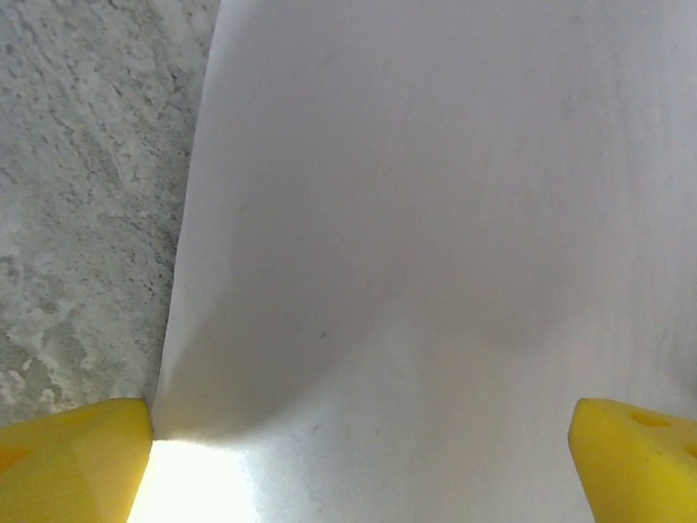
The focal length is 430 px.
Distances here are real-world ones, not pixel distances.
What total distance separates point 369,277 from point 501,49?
55 mm

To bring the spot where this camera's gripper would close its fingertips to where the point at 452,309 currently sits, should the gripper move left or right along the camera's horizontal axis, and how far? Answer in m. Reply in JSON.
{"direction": "right", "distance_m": 0.023}

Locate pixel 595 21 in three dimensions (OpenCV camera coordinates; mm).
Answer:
(51, -51, 90)

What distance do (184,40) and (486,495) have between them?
0.466ft

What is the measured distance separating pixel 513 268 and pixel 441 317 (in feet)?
0.07

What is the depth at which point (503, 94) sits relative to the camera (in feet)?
0.30

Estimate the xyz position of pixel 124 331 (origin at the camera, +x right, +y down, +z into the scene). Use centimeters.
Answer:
(-4.7, 1.4, 8.6)

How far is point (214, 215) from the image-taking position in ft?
0.27

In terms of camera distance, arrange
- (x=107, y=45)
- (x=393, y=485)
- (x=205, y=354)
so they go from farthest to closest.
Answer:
(x=393, y=485), (x=205, y=354), (x=107, y=45)

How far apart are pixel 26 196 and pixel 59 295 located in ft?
0.06

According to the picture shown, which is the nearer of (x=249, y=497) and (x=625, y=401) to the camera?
(x=249, y=497)

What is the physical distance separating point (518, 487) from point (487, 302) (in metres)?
0.07

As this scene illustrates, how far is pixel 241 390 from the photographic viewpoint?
97mm

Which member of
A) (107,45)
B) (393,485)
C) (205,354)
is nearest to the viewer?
(107,45)

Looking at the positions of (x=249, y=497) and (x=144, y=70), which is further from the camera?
(x=249, y=497)

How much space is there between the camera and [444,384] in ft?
0.36

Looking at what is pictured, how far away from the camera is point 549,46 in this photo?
8.9cm

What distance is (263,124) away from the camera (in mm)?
80

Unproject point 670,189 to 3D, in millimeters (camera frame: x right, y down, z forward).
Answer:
(82, -19, 109)

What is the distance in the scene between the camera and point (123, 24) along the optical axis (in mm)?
70

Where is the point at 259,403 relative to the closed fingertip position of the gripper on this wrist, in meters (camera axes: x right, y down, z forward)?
(-0.023, -0.002, 0.007)

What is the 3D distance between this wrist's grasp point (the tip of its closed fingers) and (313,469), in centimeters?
2.8

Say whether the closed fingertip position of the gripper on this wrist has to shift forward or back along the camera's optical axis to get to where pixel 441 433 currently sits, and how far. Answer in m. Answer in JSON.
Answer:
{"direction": "forward", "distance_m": 0.024}

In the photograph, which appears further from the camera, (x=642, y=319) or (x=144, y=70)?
(x=642, y=319)

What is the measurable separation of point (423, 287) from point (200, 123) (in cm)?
5.8

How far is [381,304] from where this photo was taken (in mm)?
99

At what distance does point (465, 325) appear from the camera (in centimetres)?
10.7
